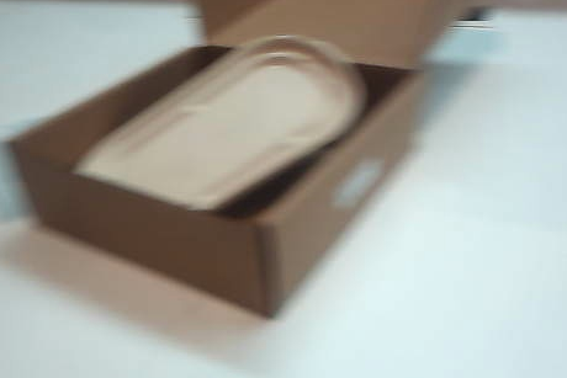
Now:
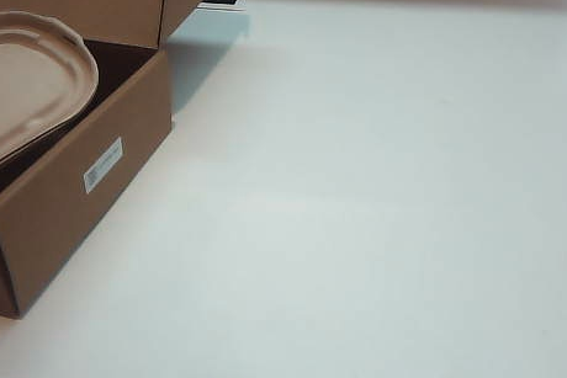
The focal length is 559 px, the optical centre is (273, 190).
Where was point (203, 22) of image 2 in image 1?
[451, 41]
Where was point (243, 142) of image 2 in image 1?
[494, 169]
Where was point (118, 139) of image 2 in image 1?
[375, 158]
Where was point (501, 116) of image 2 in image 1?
out of view
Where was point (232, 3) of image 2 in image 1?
[482, 20]
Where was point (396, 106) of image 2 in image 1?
out of view
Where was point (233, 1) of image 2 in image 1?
[484, 18]
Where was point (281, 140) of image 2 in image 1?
[538, 171]
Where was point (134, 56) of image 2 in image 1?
[390, 78]
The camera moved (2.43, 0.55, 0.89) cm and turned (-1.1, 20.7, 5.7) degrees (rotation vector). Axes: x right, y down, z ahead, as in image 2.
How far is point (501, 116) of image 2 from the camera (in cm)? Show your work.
Match in image 1: out of view, so can't triangulate
Depth by eye ≈ 44.4 cm
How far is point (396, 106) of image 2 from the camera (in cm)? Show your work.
Match in image 1: out of view, so can't triangulate
Depth by eye ≈ 45.1 cm
